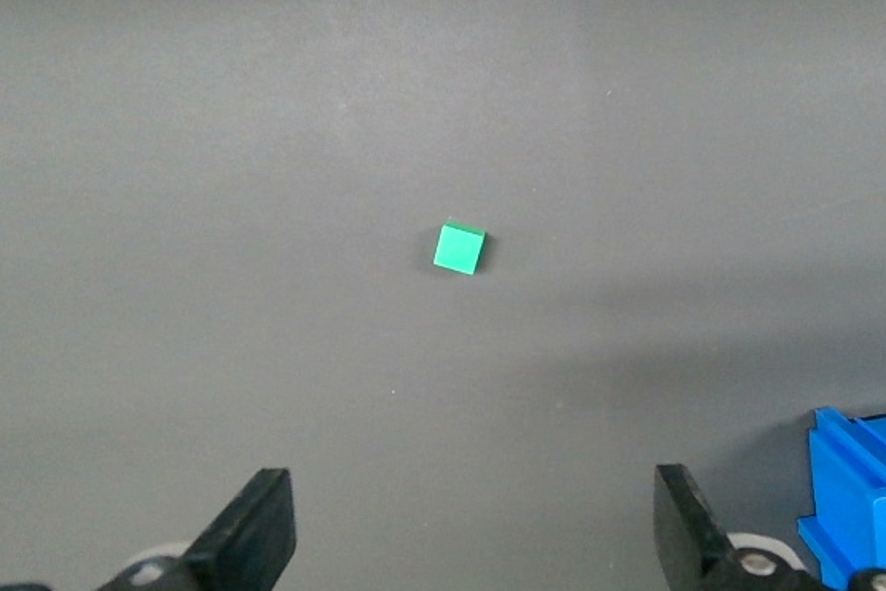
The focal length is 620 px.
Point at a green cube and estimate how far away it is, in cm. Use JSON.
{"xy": [458, 250], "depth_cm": 55.5}
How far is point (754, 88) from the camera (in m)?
0.541
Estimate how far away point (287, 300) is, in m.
0.576
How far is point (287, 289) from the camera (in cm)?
57.4
